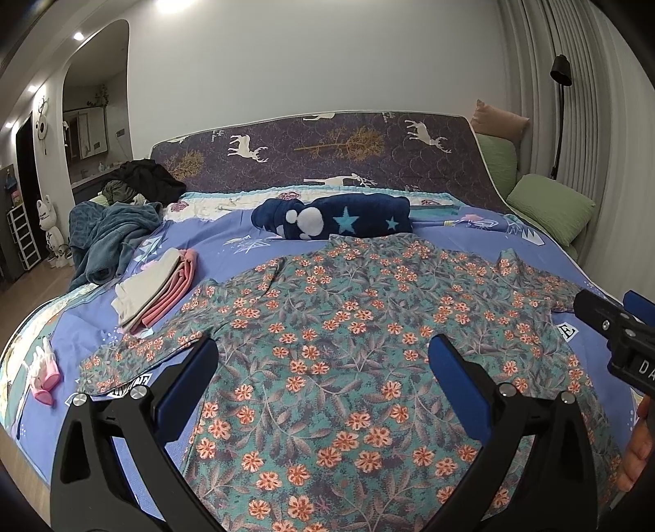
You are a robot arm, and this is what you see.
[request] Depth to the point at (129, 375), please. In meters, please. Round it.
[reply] Somewhere near 0.28m.
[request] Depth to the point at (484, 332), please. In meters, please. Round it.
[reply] Somewhere near 0.26m.
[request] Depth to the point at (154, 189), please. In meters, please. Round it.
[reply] Somewhere near 1.00m.
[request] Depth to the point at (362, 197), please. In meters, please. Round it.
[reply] Somewhere near 0.51m.
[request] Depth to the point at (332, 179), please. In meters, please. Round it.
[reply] Somewhere near 1.05m.
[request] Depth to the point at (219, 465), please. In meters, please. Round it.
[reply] Somewhere near 0.15m.
